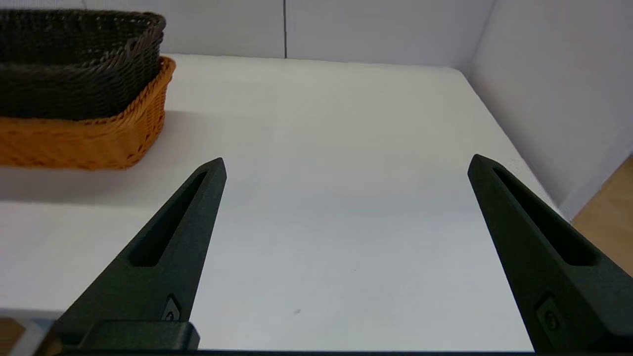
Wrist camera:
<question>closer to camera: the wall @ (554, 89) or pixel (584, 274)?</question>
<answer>pixel (584, 274)</answer>
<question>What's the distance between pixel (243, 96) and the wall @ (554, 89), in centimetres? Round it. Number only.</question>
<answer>53</answer>
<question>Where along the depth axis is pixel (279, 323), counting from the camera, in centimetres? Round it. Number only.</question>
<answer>30</answer>
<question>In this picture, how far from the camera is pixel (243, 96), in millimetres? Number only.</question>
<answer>633</answer>
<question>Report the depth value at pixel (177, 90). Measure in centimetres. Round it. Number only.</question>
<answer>65</answer>
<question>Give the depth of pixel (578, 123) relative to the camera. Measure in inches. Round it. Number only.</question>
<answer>17</answer>
